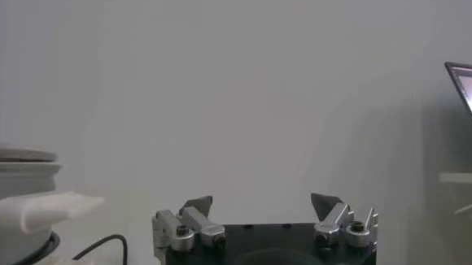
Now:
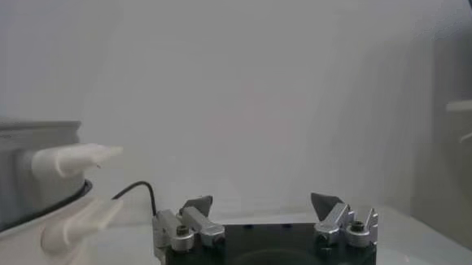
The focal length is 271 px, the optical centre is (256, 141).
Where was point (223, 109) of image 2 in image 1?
[215, 163]
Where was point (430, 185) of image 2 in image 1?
[426, 260]
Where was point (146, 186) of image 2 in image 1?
[120, 240]
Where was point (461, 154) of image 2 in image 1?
[454, 227]
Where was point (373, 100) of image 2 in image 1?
[367, 166]
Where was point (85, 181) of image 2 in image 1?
[51, 235]
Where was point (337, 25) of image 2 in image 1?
[333, 91]
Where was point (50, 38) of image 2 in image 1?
[48, 77]
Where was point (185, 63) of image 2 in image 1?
[182, 114]
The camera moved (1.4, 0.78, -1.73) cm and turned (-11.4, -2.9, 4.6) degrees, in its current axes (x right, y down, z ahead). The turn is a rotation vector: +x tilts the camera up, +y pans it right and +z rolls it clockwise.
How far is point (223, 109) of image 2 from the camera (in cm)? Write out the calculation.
Match in image 1: (215, 163)
Lens distortion: small
Without the rotation = (215, 163) rotated by (11.4, 2.9, -4.6) degrees = (229, 112)
Disparity in x = 229 − 223 = 6 px, too small to triangulate
Estimated depth ≈ 57.3 cm
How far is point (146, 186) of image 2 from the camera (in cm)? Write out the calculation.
Match in image 1: (120, 240)
Lens distortion: small
Without the rotation = (120, 240) rotated by (11.4, 2.9, -4.6) degrees = (149, 190)
Disparity in y = 190 − 186 = 4 px, too small to triangulate
Estimated depth ≈ 56.2 cm
